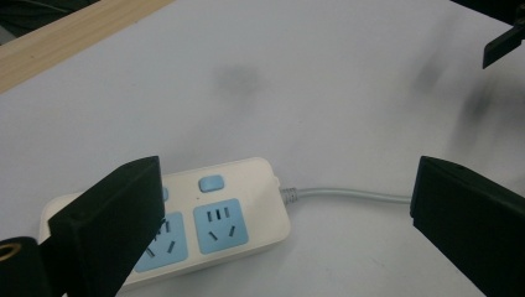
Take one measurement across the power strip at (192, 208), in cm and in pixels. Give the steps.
True size ≈ 7.2 cm
Edges: (182, 172), (208, 266)
Apparent size = √((208 - 182)² + (266 - 172)²) = 98 px
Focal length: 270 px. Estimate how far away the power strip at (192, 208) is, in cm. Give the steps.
Distance from the camera = focal length · true size / apparent size = 270 · 7.2 / 98 = 19.8 cm
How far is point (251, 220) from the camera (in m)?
0.197
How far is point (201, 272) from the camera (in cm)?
20.1
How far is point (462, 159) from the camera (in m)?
0.285
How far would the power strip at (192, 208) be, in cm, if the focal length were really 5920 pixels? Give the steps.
Distance from the camera = focal length · true size / apparent size = 5920 · 7.2 / 98 = 434.9 cm
